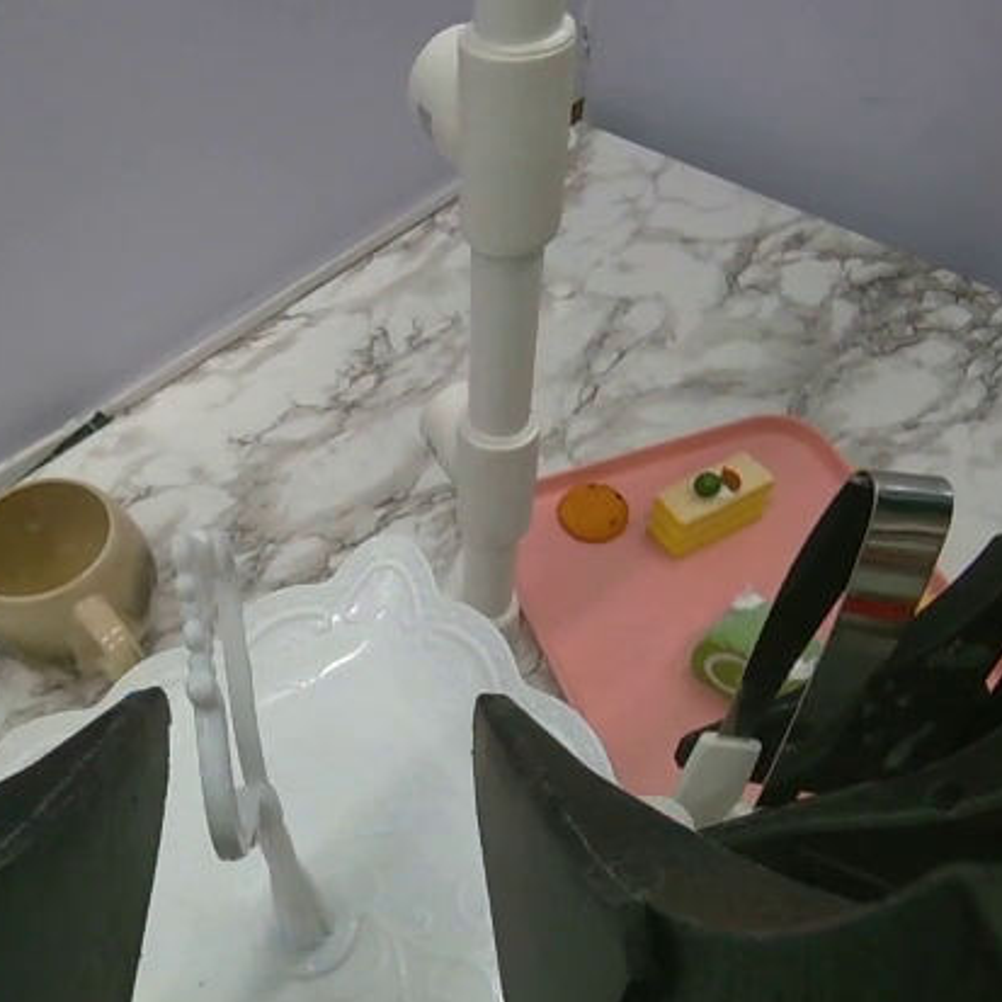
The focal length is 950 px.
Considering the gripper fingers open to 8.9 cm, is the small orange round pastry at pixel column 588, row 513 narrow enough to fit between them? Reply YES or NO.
YES
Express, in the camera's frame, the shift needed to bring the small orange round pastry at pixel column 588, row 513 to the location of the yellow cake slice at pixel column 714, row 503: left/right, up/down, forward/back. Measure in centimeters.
right: 6.1, up: 0.2, back: 4.1
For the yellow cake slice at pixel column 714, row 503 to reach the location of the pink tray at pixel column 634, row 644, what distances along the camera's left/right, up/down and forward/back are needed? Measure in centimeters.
left: 4.7, down: 7.8, back: 0.9
